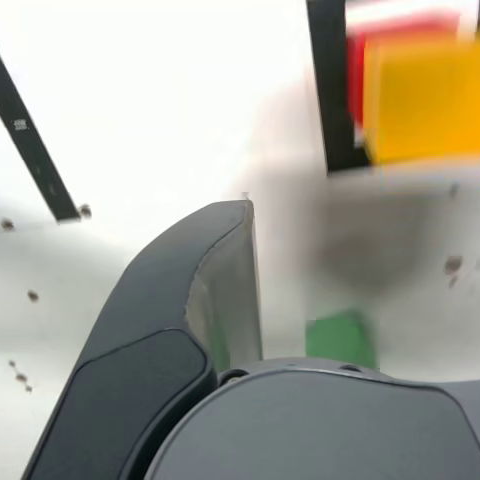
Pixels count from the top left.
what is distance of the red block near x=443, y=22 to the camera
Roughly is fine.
Roughly 187 mm
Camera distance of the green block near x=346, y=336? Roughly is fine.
Roughly 283 mm
